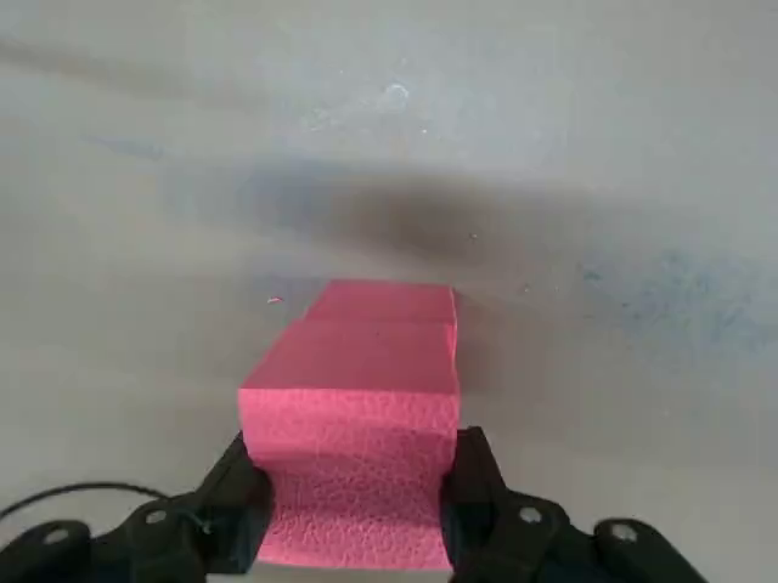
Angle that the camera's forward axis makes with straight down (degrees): 16
